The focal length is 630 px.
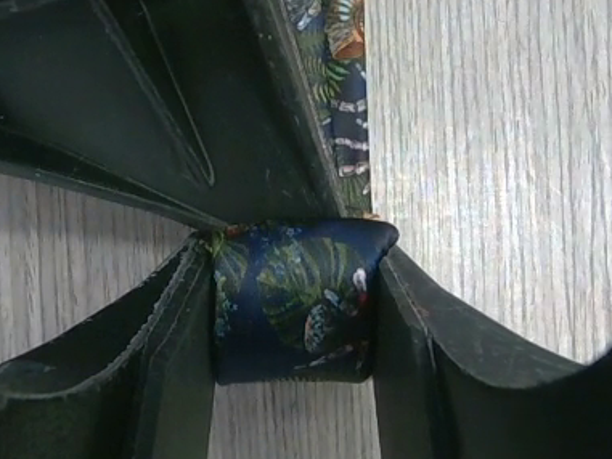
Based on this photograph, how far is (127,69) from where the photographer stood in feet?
0.335

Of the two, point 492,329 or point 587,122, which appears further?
point 587,122

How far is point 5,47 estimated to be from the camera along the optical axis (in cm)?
9.8

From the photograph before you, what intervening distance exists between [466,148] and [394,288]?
0.063 meters

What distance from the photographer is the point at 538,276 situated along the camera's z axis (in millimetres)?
162

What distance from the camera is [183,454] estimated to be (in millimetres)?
101

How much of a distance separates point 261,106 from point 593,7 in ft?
0.331

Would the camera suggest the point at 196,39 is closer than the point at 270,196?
Yes

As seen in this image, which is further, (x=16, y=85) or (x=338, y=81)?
(x=338, y=81)

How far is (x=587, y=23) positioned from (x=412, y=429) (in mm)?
121

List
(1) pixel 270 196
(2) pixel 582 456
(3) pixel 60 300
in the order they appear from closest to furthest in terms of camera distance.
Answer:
1. (2) pixel 582 456
2. (1) pixel 270 196
3. (3) pixel 60 300

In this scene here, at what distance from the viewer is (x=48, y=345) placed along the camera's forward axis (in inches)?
3.33

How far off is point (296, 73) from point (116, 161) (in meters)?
0.037

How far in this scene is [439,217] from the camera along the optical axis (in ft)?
0.522

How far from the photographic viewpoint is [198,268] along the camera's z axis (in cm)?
11.9

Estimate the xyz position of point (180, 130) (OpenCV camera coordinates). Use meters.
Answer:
(-0.022, -0.018, 0.111)

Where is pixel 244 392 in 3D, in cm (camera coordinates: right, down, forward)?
(-1.5, 4.0, 16.1)

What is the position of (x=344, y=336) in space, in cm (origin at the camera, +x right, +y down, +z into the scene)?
(0.8, 2.1, 12.6)

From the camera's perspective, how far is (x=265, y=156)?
0.117 metres

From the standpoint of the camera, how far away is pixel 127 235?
15.5cm

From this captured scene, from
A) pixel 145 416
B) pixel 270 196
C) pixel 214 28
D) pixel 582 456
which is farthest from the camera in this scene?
pixel 270 196

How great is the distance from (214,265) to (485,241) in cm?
7.3

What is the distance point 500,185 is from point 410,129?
0.027 metres
